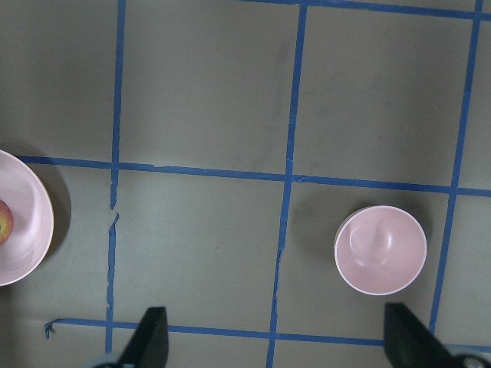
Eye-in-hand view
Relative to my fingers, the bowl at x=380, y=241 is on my right.
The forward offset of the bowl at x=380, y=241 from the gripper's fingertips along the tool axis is 347 mm.
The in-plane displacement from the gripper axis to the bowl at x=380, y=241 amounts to 177 mm to the right and 59 mm down.
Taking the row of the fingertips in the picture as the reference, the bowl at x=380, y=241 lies above it.
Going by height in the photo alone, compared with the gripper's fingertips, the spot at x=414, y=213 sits higher.
